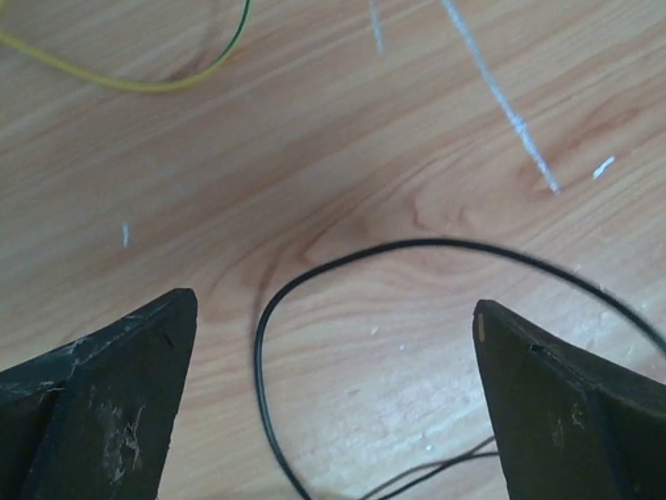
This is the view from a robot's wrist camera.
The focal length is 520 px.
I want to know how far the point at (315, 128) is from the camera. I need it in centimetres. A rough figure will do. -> 16
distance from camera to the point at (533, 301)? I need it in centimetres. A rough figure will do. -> 19
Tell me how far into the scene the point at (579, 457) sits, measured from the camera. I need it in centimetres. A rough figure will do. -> 8
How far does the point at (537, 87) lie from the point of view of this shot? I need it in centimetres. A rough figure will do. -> 17
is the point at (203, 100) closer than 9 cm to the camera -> No
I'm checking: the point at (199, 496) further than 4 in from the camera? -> Yes
